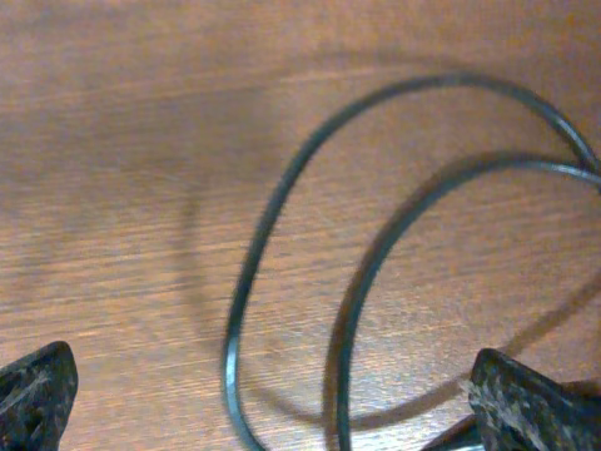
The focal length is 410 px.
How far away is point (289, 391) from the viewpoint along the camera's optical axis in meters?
0.19

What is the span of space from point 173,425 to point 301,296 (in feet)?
0.27

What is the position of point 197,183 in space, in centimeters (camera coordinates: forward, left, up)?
(18.9, 4.9, 2.0)

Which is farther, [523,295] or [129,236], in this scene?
[523,295]

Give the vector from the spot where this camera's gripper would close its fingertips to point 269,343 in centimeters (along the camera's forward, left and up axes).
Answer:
(9.2, 0.9, -2.0)

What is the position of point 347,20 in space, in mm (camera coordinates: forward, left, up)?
(206, -24, 103)

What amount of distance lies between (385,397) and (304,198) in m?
0.10

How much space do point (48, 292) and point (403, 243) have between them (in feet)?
0.55

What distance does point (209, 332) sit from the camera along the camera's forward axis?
184mm

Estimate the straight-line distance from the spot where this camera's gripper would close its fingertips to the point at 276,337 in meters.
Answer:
0.09

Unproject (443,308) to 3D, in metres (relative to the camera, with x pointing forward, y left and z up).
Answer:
(0.198, -0.068, -0.040)

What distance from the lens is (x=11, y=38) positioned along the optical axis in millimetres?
184

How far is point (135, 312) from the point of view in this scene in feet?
0.59

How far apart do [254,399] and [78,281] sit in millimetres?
96

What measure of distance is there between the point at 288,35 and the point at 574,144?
15.5 cm

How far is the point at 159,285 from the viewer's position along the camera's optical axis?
0.18 meters

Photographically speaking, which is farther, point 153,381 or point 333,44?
point 333,44

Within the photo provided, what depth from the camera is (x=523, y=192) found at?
20.9cm

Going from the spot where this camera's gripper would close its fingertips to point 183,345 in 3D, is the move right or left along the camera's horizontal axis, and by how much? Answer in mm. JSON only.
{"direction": "left", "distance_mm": 47}

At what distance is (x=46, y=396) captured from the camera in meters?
0.08

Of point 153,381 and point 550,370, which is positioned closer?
point 153,381

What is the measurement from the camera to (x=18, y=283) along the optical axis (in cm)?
17.5

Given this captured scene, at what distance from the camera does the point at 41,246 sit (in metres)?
0.18

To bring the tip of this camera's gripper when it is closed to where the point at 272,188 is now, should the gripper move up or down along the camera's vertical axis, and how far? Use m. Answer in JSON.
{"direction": "up", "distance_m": 0.052}

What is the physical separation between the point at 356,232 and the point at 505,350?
0.300ft
